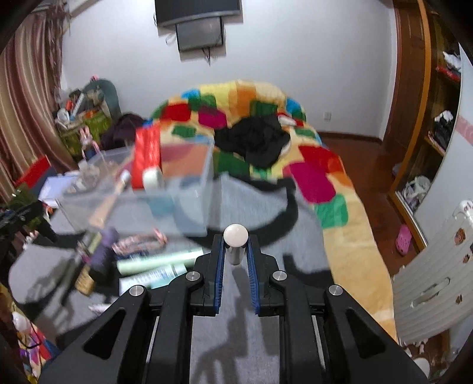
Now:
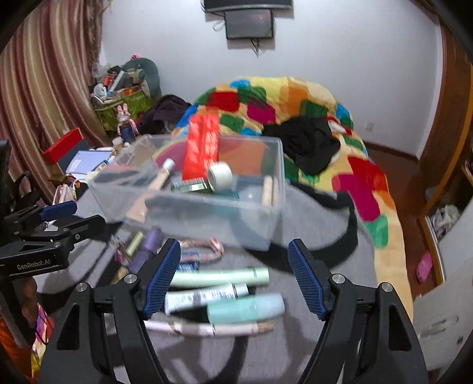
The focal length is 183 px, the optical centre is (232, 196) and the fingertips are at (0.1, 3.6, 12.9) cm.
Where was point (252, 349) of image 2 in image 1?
[197, 326]
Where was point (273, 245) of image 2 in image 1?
[209, 230]
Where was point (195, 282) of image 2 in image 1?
[141, 266]
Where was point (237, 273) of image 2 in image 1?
[176, 256]
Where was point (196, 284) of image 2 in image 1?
[141, 268]
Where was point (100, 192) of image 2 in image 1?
[66, 207]
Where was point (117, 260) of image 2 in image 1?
[84, 261]
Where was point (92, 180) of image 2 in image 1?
[59, 197]
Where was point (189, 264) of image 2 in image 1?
[137, 253]
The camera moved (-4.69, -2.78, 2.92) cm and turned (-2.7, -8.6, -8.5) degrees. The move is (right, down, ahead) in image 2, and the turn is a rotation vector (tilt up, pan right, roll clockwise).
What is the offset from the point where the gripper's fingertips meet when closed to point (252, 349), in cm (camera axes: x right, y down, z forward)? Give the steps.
In image 1: (197, 326)
Lens distortion: too large to triangulate
Estimated depth ≈ 12.0 cm
Right of the camera ≈ 1.8 cm
Down from the camera ≈ 13.8 cm
Offset = (right, down, depth) - fingertips = (1.8, 13.8, 12.0) - (0.1, 3.6, 12.9) = (1.7, 10.2, -0.9) cm
Between the fingers? no
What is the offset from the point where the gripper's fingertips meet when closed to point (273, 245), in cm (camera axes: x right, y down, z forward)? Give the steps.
In image 1: (209, 230)
Lens distortion: small
With the camera's turn undone = (209, 230) rotated by (2.7, 8.6, 8.5) degrees = (233, 219)
Parallax in x = 233 - 273 = -40 px
Pixels from centre = 233 - 232 = 1 px
Depth = (focal length * move right - pixels from centre * move ahead) / parallax = (183 * (-4.69) - 1 * 2.92) / (-40) = (-858.27 - 2.92) / (-40) = -861.19 / (-40) = 21.5 cm
Right of the camera ≈ 4.9 cm
Down from the camera ≈ 6.0 cm
Offset = (right, down, depth) - fingertips = (4.9, 6.0, 21.5) - (0.1, 3.6, 12.9) = (4.8, 2.4, 8.6) cm
Between the fingers? no
